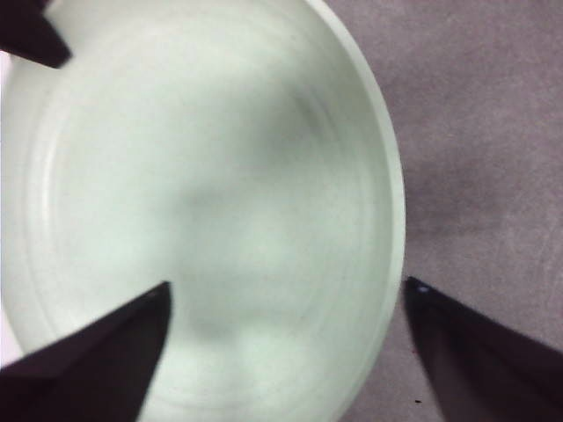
[request] sideways offset the pale plate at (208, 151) vs gripper
[reply] 1.5 inches to the left
[request] how far up or down should you move the gripper, in its own frame, to line up on the pale plate?
[reply] 1.3 inches up
[request] How much further along its pointing direction must the tool tip go to reach the level of the pale plate?
[reply] approximately 2.8 inches
